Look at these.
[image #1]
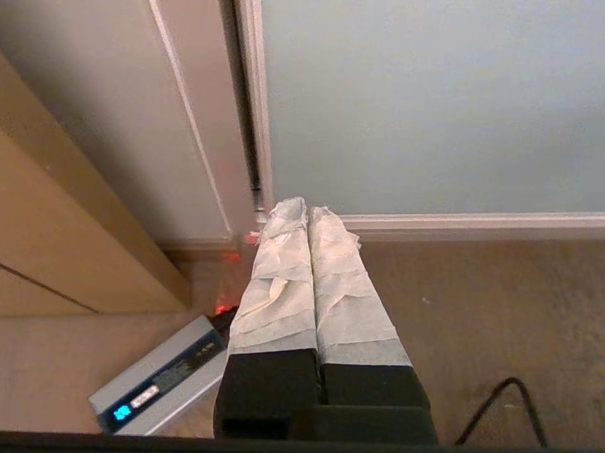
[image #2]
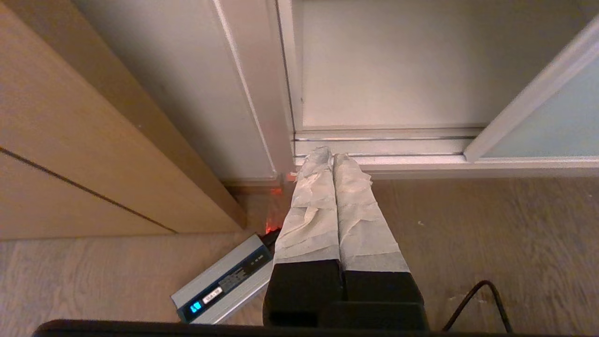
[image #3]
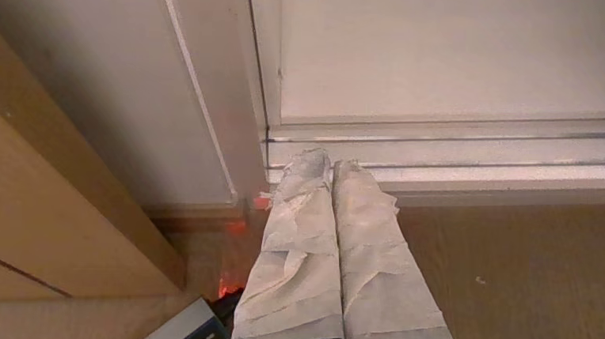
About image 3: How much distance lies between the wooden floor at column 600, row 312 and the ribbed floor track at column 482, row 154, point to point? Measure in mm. 250
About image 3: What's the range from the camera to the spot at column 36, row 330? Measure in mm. 622
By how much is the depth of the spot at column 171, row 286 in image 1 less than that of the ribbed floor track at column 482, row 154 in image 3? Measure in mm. 116
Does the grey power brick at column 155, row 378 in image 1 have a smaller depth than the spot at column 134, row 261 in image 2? Yep.
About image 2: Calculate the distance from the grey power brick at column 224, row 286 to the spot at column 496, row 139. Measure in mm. 620
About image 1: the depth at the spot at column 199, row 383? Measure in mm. 551
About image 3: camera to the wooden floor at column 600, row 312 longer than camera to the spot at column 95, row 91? Yep.
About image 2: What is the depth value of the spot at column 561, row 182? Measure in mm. 716
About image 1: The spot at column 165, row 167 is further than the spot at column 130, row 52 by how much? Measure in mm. 155
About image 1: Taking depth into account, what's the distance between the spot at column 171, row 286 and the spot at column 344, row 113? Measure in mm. 335
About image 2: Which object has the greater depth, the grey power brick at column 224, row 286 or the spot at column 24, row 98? grey power brick at column 224, row 286
